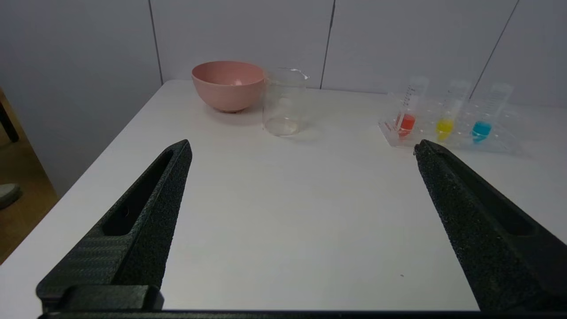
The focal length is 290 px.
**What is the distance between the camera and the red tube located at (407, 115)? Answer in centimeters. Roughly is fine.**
51

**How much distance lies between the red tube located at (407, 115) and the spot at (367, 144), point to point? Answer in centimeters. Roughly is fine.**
9

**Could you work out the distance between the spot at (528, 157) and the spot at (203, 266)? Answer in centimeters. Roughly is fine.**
60

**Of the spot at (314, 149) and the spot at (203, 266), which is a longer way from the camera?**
spot at (314, 149)

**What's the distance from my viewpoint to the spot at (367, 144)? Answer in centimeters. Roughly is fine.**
52

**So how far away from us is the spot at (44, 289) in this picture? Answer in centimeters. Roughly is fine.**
6

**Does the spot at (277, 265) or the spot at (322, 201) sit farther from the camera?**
spot at (322, 201)

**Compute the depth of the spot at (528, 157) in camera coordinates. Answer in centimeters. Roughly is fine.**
52

